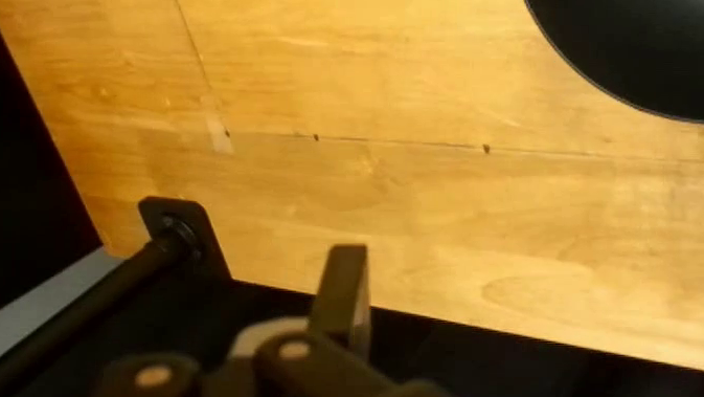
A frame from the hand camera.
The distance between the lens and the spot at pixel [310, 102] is 54.4 cm.
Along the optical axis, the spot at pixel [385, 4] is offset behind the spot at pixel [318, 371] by 36.0 cm.
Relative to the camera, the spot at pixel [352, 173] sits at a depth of 55.5 cm.
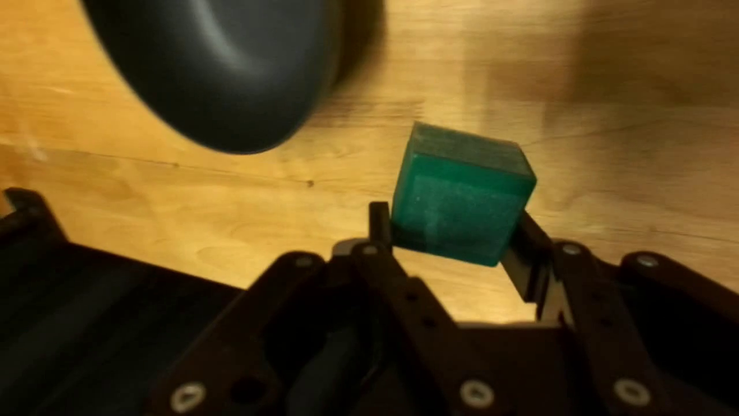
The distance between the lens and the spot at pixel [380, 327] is 9.9 cm.
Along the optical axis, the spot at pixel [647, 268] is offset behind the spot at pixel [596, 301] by 2.1 cm.
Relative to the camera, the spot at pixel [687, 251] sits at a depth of 25.4 cm.
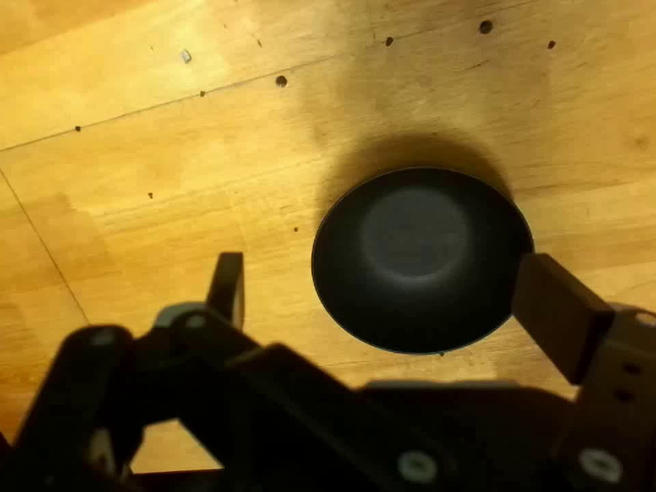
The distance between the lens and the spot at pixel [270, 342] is 53.0 cm.
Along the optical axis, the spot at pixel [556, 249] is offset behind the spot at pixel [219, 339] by 34.6 cm.
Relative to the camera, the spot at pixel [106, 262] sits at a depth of 51.3 cm.
